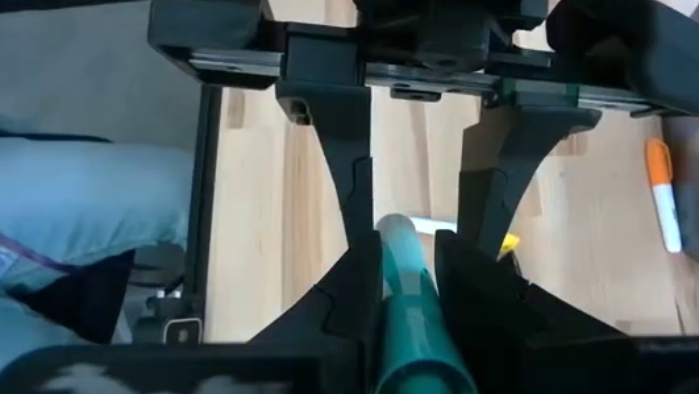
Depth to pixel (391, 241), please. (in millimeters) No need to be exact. 112 mm.
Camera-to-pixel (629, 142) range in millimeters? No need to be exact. 329 mm.
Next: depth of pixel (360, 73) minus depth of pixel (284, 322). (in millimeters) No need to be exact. 73 mm.
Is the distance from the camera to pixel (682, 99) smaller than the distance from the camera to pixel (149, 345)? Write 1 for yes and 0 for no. 0
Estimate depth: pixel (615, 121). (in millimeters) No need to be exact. 334 mm.
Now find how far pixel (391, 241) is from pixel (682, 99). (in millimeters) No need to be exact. 105 mm.
